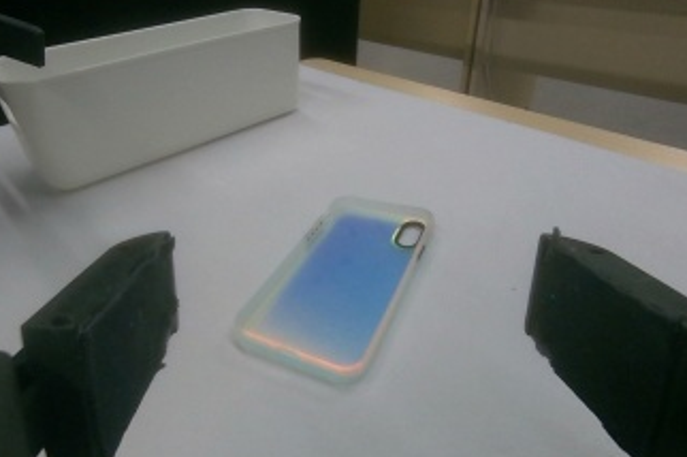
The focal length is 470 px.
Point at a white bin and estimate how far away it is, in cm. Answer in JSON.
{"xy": [146, 88], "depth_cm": 38.3}
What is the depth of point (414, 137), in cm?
41.4
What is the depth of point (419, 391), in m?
0.21
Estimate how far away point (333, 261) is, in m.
0.29
